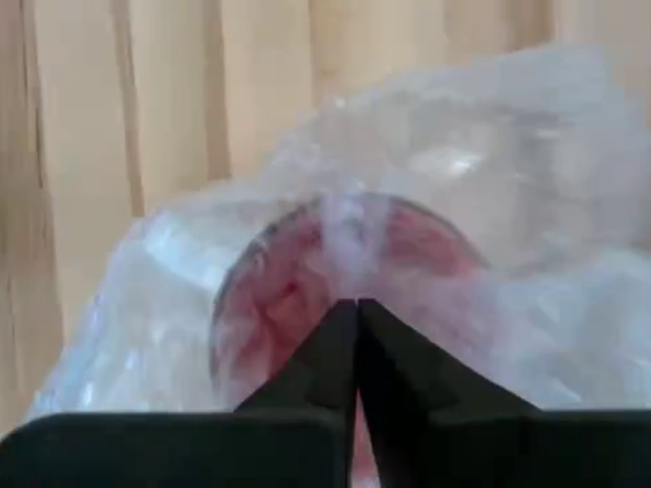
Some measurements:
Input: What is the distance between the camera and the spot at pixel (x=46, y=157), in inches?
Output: About 8.2 inches.
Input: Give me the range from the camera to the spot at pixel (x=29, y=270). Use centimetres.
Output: Approximately 20.9 centimetres.
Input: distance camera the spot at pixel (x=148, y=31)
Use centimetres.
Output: Somewhere near 20.9 centimetres.
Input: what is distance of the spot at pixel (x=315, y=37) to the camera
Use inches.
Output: 8.6 inches from the camera.
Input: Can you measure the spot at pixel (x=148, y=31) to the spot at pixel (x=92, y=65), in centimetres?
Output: Somewhere around 3.1 centimetres.
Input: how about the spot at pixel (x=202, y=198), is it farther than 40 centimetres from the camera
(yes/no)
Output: no
